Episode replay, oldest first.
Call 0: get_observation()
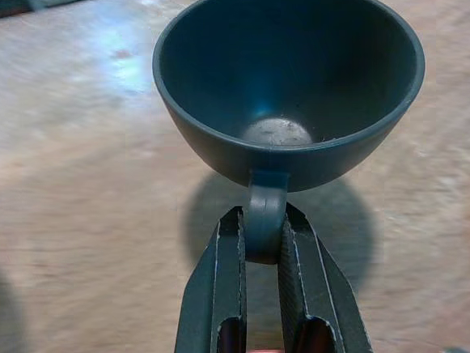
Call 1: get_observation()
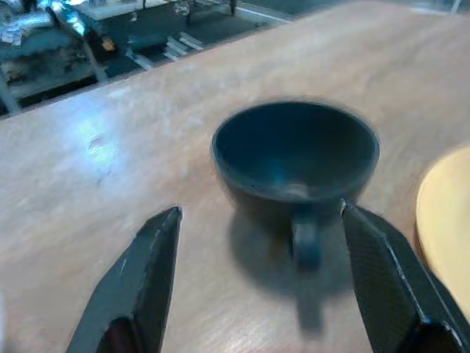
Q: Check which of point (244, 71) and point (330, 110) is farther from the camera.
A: Point (244, 71)
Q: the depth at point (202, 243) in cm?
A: 22.0 centimetres
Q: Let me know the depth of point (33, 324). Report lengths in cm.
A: 18.5 centimetres
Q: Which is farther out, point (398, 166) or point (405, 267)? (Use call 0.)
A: Point (398, 166)
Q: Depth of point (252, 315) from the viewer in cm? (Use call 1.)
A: 18.1 centimetres
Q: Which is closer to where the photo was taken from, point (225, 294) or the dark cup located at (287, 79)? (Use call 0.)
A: Point (225, 294)
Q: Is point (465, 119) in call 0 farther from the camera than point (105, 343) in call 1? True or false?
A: True
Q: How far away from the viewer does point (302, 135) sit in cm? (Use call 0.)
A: 16.4 centimetres
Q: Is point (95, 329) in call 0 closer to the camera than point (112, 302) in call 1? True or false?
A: False
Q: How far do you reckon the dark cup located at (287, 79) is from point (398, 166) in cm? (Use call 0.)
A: 7.8 centimetres
